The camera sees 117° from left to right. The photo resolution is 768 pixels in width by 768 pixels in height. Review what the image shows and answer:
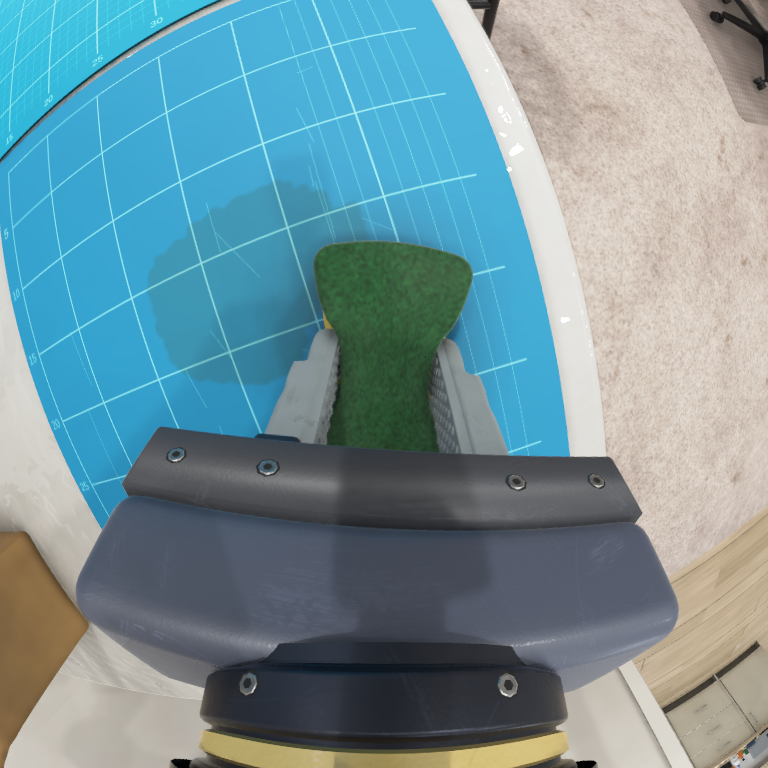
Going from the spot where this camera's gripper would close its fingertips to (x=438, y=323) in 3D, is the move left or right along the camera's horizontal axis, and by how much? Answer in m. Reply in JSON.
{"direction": "right", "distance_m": 0.021}

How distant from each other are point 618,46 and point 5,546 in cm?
176.1

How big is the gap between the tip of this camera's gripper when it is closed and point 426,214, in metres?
0.073

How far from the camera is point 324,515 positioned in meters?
0.062

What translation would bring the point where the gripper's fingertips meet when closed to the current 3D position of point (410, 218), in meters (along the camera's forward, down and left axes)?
(0.008, -0.068, -0.012)

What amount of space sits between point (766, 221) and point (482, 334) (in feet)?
5.672

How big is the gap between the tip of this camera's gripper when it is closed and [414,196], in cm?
8.0

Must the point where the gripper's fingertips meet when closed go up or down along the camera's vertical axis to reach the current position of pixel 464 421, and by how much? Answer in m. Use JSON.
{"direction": "down", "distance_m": 0.025}

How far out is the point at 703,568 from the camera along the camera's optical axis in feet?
4.015

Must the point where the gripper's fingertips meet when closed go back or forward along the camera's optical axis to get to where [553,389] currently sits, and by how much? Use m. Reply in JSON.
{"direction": "forward", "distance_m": 0.030}

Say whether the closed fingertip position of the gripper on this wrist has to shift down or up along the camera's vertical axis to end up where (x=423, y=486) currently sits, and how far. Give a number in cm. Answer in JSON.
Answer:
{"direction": "down", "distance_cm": 3.3}

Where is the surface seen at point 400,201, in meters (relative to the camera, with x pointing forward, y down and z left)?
(0.169, -0.089, -0.008)

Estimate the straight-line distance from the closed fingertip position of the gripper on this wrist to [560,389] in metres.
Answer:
0.104

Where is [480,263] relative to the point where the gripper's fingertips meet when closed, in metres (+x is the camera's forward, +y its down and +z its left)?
(0.014, -0.047, -0.048)

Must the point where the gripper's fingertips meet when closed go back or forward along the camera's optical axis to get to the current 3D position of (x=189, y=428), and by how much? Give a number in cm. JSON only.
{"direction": "forward", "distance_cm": 3.2}

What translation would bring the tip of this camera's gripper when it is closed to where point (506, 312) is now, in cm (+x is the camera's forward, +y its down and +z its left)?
(2.0, -2.3, -6.2)

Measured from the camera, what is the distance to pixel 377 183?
166mm

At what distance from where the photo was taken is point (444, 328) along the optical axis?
0.474 feet

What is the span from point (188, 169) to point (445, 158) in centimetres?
13.6

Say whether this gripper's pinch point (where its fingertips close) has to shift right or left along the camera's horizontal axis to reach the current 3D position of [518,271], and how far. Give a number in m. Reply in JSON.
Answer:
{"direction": "right", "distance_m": 0.068}
